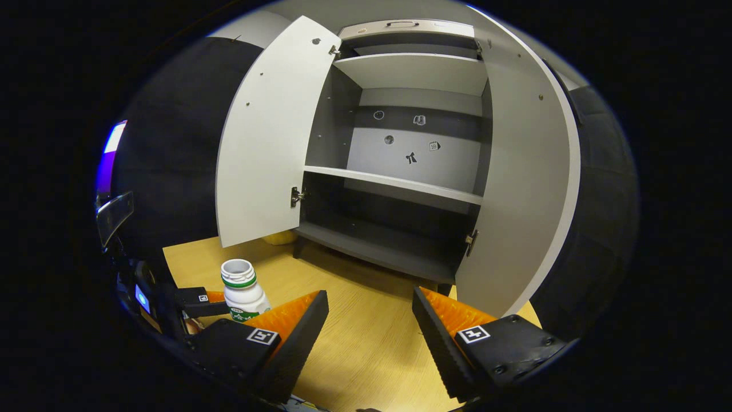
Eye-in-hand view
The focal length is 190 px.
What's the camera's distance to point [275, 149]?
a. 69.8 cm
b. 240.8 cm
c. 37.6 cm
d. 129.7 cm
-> c. 37.6 cm
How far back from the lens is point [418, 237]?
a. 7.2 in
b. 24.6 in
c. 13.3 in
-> b. 24.6 in
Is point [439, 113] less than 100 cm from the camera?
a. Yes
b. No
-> a. Yes
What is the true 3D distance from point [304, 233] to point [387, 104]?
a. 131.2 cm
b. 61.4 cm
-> b. 61.4 cm
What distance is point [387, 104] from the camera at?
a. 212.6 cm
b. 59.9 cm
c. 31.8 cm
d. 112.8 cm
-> b. 59.9 cm
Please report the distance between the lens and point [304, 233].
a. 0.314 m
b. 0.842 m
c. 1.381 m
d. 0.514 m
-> d. 0.514 m
